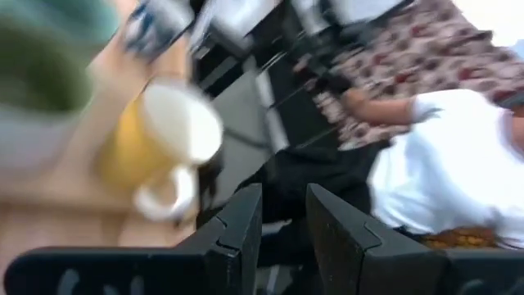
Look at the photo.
Q1. Which side edge of the image, right or left, would the handle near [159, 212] reach if pushed sideways along the longest route out?
A1. right

Q2. Tapping the handle on its left edge sends it which way, away from the centre or toward the centre of the image?
A2. toward the centre

Q3. Scanning the photo bottom row first and moving up, which gets encountered earlier, the handle or the cream-yellow mug?
A3. the handle

